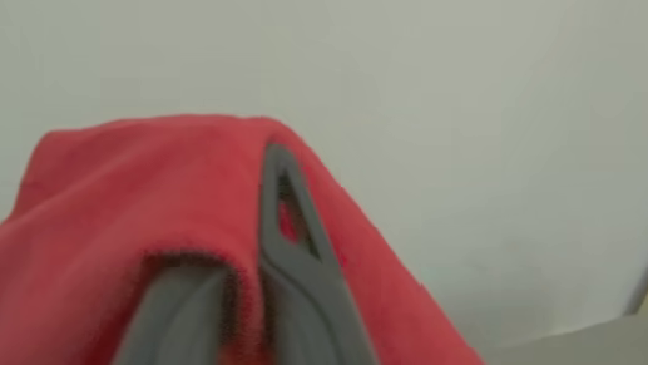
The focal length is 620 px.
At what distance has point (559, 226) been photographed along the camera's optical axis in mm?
824

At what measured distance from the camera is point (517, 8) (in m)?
0.612

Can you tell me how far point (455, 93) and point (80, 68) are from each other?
368mm

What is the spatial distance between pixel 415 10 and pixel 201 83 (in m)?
0.210

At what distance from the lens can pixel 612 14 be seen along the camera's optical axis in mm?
679

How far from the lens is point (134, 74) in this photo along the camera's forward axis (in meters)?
0.465

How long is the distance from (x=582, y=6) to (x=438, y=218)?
27.3cm

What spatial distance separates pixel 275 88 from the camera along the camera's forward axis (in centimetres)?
53.0

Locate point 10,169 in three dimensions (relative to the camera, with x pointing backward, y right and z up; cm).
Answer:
(-45.6, -24.6, 0.9)

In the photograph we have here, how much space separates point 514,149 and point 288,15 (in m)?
0.336

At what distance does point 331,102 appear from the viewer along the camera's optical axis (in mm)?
565

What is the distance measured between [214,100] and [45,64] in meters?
0.139

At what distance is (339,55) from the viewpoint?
1.785 feet

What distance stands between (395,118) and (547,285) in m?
0.410

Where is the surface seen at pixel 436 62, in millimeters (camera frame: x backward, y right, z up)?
(-600, 109, 118)

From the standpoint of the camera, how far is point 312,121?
0.564 meters

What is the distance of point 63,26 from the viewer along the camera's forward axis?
0.423 meters

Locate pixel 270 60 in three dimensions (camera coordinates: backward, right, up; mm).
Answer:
(-514, -47, 104)
